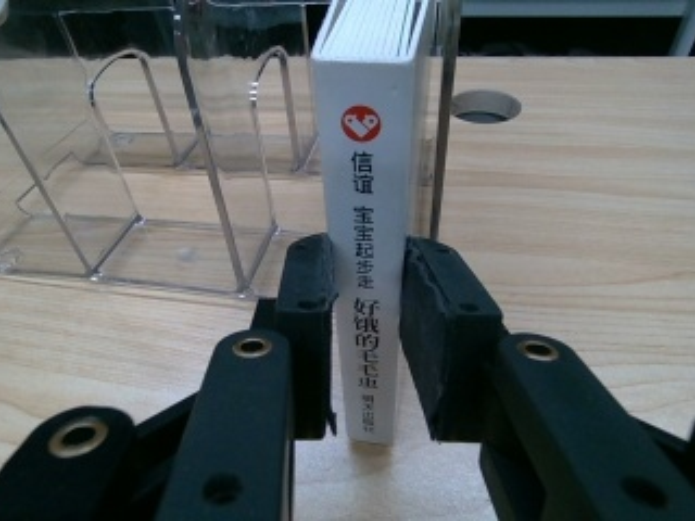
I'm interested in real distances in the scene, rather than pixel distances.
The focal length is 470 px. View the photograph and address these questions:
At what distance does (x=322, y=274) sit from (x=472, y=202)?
18.6cm

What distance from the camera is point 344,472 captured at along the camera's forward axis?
0.522 ft

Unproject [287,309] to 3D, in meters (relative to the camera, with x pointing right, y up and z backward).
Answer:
(-0.010, -0.008, -0.077)

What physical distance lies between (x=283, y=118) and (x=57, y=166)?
13.0cm

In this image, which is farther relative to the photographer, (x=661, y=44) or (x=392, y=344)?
(x=661, y=44)

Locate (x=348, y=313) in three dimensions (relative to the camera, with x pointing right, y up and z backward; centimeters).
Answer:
(0.0, -1.2, -11.0)

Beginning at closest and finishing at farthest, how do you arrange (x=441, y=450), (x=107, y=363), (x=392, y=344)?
(x=392, y=344), (x=441, y=450), (x=107, y=363)

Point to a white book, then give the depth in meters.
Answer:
(370, 218), 0.090 meters

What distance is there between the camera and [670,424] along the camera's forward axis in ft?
0.539

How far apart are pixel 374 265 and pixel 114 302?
0.565 ft

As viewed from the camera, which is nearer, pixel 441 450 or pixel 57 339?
pixel 441 450

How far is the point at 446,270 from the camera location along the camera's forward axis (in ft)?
0.293

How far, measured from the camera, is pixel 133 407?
181 millimetres

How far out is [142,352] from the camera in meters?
0.199

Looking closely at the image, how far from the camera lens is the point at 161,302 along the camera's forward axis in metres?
0.220

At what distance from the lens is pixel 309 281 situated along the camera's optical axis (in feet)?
0.280

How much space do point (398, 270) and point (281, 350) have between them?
0.035m

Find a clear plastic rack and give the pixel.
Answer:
[87, 185]

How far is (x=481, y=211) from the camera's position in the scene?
9.87 inches
